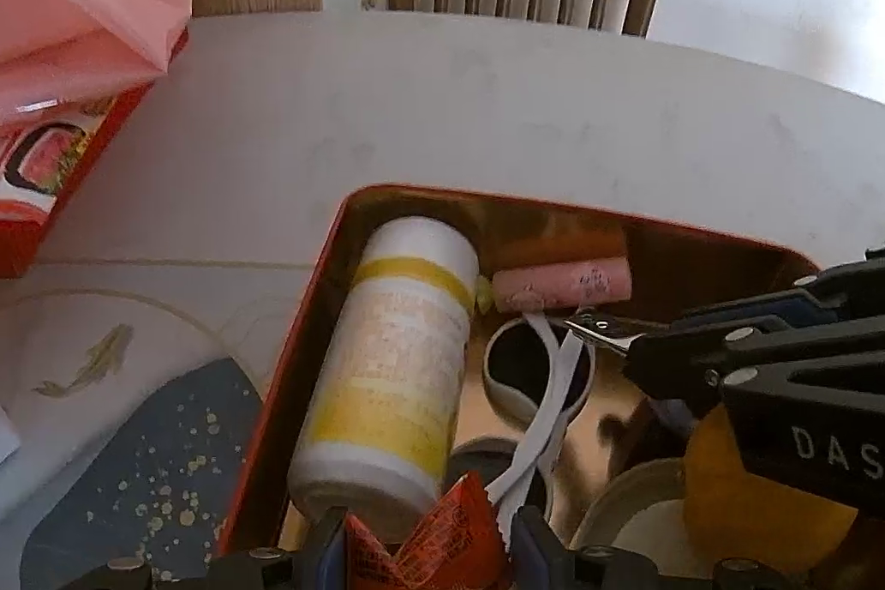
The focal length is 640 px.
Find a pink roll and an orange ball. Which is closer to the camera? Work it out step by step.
Pink roll: pixel (589, 283), depth ≈ 23.2 cm
Orange ball: pixel (760, 519), depth ≈ 14.0 cm
Compare the depths: 14.0 < 23.2
Closer to the camera: orange ball
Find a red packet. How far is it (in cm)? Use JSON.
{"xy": [455, 562], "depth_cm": 13.4}
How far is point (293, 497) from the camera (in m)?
0.175
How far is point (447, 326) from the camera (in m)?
0.199
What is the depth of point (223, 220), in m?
0.304
